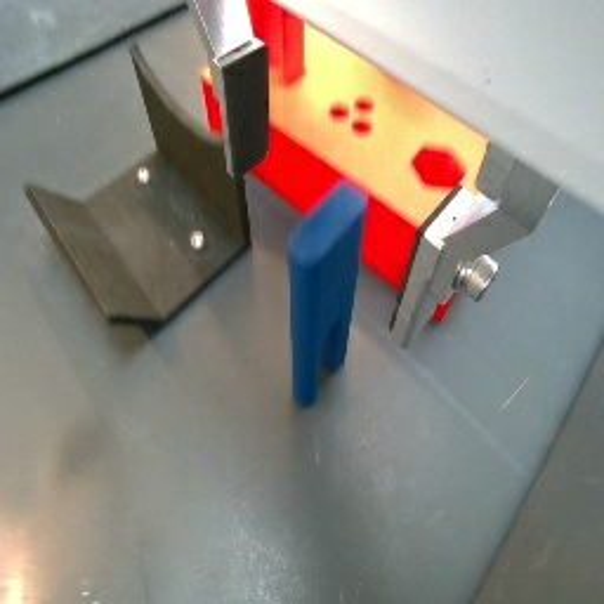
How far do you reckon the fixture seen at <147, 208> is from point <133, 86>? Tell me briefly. Around 154 millimetres, point to point.
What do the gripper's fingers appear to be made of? They appear to be made of metal.
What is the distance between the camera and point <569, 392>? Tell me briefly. I'd say 225 millimetres.
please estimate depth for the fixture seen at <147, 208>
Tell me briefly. Roughly 288 millimetres from the viewpoint.
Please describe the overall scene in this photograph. A blue piece with a slot at its lower end stands upright on a grey work surface, between two metal gripper fingers. Behind it is a bright red and orange block with holes in its top, and to the left is a dark, bent bracket held by two screws. Part of a pale grey structure covers the upper right of the view.
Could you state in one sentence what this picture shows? The picture shows a gripper's metal fingers above a grey surface, with an upright blue piece, a red and orange block with holes, and a dark bracket in view.
